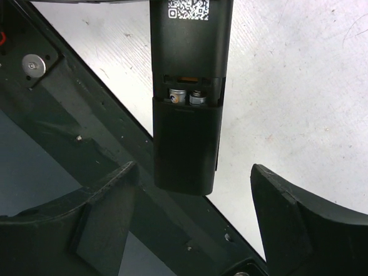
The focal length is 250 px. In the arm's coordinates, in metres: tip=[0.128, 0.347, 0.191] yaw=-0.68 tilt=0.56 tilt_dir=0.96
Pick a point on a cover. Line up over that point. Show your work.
Cover: pixel (186, 149)
Going straight down, the gripper lands at: (193, 166)
Offset right in the picture ≈ -0.004 m
Offset up in the picture ≈ 0.011 m
Picture right, in the arm's axes = (cos(yaw), sin(yaw)) = (cos(-0.68), sin(-0.68)) = (0.778, -0.629)
Picture up, in the arm's axes = (-sin(yaw), cos(yaw)) = (0.629, 0.778)
Move = offset right * picture right + offset up * picture up = -0.004 * (0.778, -0.629) + 0.011 * (0.629, 0.778) = (0.004, 0.011) m
New position = tip + move = (0.128, 0.347) + (0.004, 0.011) = (0.132, 0.358) m
Distance to move = sqrt(0.004^2 + 0.011^2) = 0.012 m
Lined up already (within 0.02 m)? 0.012 < 0.02, so yes
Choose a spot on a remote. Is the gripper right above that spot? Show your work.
Remote: pixel (190, 46)
Going straight down, the gripper lands at: (193, 166)
Offset right in the picture ≈ 0.000 m
Offset up in the picture ≈ 0.068 m
Picture right, in the arm's axes = (cos(yaw), sin(yaw)) = (cos(-0.68), sin(-0.68)) = (0.778, -0.629)
Picture up, in the arm's axes = (-sin(yaw), cos(yaw)) = (0.629, 0.778)
Move = offset right * picture right + offset up * picture up = 0.000 * (0.778, -0.629) + 0.068 * (0.629, 0.778) = (0.043, 0.053) m
New position = tip + move = (0.128, 0.347) + (0.043, 0.053) = (0.171, 0.400) m
Distance to move = sqrt(0.043^2 + 0.053^2) = 0.068 m
Lined up (within 0.02 m)? 0.068 >= 0.02, so no
